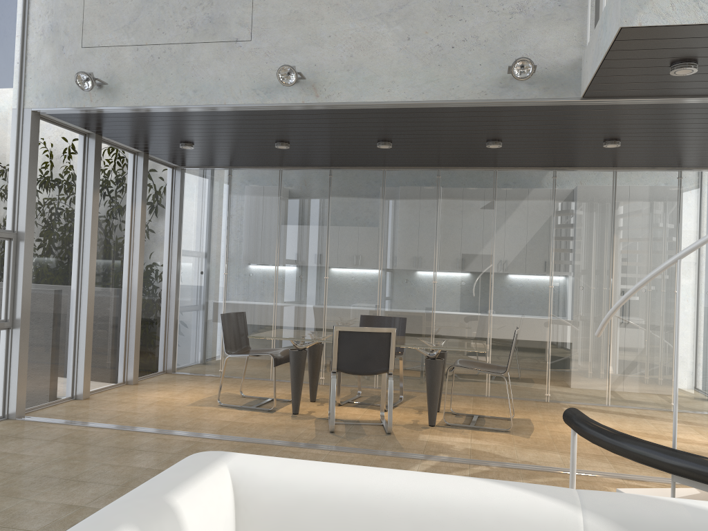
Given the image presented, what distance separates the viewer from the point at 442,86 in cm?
463

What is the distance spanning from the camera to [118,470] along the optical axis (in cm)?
406

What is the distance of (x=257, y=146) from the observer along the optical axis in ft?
21.4

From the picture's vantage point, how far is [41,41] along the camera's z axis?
5.33 meters

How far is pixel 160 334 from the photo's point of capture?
788cm

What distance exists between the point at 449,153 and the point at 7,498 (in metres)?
4.94

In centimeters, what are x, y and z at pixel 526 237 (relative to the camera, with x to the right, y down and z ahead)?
(201, -33, 713)

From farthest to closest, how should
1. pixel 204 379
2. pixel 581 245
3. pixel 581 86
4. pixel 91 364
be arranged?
pixel 204 379, pixel 581 245, pixel 91 364, pixel 581 86

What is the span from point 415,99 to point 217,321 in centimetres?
436

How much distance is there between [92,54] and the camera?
5230 mm

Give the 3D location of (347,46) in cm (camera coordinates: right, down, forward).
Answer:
(-5, -171, 478)

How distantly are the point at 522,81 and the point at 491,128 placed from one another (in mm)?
900

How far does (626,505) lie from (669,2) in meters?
2.60

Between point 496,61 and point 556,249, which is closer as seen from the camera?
point 496,61

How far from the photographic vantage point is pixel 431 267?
733cm

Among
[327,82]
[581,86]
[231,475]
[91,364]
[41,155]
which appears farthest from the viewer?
[91,364]

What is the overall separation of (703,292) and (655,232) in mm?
828

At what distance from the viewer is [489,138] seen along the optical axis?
5762mm

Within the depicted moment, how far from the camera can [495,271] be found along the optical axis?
7224 mm

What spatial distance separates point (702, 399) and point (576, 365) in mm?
1358

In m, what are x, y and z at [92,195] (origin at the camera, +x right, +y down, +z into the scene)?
(-2.65, -0.71, 6.22)

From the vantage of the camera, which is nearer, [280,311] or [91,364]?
[91,364]

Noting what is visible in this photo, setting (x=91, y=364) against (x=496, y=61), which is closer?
(x=496, y=61)
